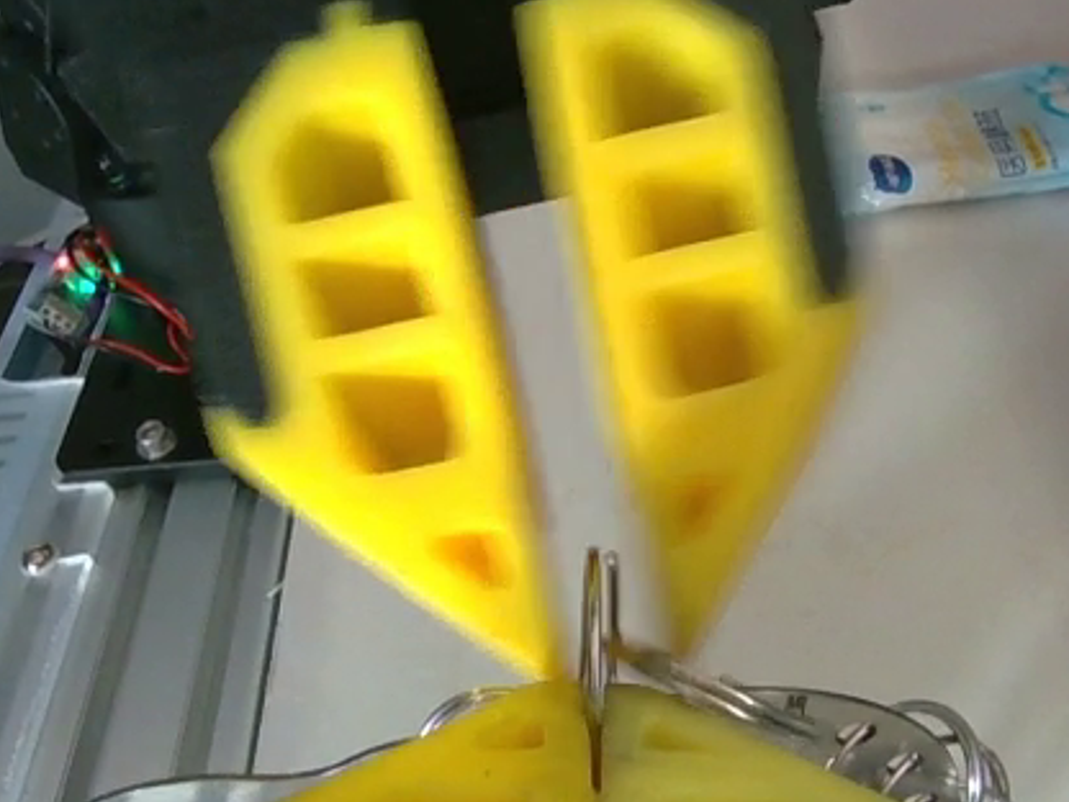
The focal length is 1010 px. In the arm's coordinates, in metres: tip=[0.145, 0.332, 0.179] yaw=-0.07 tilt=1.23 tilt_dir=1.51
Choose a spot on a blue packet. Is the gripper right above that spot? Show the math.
Blue packet: pixel (1026, 129)
Where the gripper would land: below the picture
Gap right in the picture ≈ 0.172 m
Gap up in the picture ≈ 0.319 m
Picture right, in the arm's axes = (cos(yaw), sin(yaw)) = (cos(-0.07), sin(-0.07)) = (0.998, -0.070)
Picture up, in the arm's axes = (-sin(yaw), cos(yaw)) = (0.070, 0.998)
Move = gap right × picture right + gap up × picture up = 0.172 × (0.998, -0.070) + 0.319 × (0.070, 0.998) = (0.194, 0.306) m
Target = tip + move = (0.145, 0.332) + (0.194, 0.306) = (0.339, 0.638) m
Length of the move = √(0.194² + 0.306²) = 0.362 m
Lined up (within 0.02 m)? 0.362 ≥ 0.02, so no
